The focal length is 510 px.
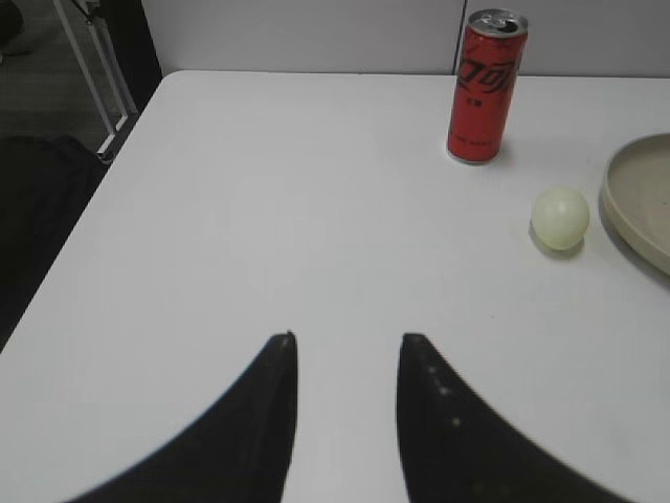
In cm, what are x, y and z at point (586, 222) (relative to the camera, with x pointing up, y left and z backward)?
(0.9, -19.6, -40.5)

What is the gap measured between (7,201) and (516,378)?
0.717 metres

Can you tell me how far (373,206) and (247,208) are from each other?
0.119 m

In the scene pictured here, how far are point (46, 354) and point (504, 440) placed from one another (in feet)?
1.312

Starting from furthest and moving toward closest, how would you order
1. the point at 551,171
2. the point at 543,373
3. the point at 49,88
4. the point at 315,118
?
the point at 49,88 → the point at 315,118 → the point at 551,171 → the point at 543,373

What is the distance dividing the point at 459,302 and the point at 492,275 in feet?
0.131

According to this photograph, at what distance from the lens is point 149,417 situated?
13.87 inches

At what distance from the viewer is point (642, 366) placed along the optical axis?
35.2 cm

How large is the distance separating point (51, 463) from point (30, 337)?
0.348ft

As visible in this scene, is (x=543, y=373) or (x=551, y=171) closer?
(x=543, y=373)

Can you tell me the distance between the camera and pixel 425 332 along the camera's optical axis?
15.40 inches

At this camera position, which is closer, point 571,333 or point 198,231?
point 571,333

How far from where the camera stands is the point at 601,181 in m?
0.472

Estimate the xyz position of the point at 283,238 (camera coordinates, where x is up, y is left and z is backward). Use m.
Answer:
(-0.004, 0.046, -0.456)

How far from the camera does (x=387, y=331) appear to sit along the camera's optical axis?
0.381 m

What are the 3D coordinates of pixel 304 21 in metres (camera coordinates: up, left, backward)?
(0.255, 0.037, -0.620)

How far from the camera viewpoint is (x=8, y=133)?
202.7 centimetres

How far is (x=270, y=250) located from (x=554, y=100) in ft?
1.230

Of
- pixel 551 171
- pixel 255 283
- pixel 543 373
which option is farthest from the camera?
pixel 551 171

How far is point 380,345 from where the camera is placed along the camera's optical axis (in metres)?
0.374

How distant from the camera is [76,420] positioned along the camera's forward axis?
355mm

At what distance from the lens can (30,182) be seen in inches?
30.31

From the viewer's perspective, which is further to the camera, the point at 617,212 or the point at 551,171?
the point at 551,171
